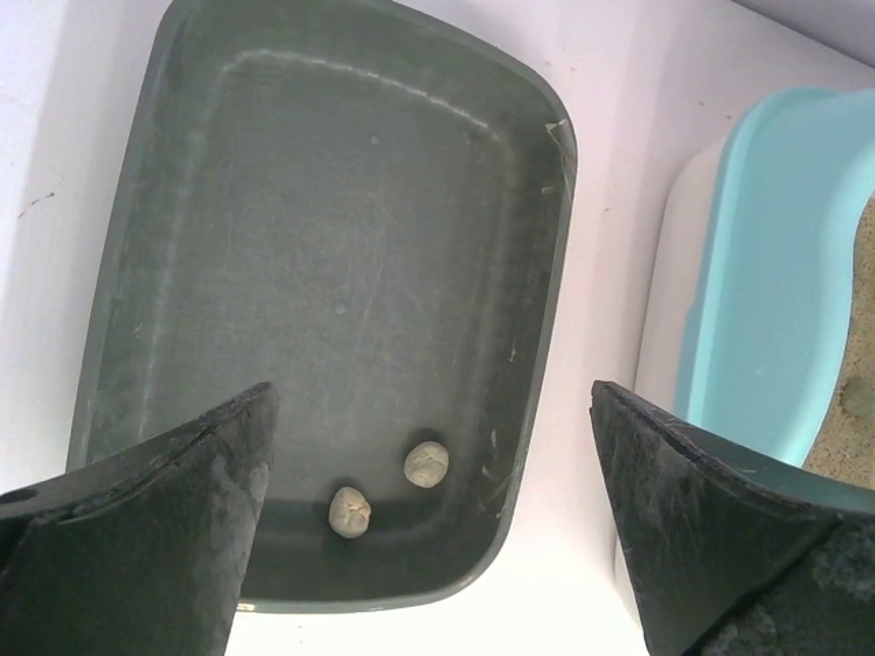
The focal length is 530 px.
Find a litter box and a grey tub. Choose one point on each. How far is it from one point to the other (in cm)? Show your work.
Litter box: pixel (766, 274), depth ≈ 33.2 cm
Grey tub: pixel (330, 246), depth ≈ 36.0 cm
Gap across the image ≈ 28.1 cm
Depth gap = 36.0 - 33.2 = 2.8 cm
Total distance = √(gap across the image² + depth gap²) = √(28.1² + 2.8²) = 28.2 cm
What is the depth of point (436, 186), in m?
0.382
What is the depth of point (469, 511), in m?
0.372
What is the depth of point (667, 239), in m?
0.425
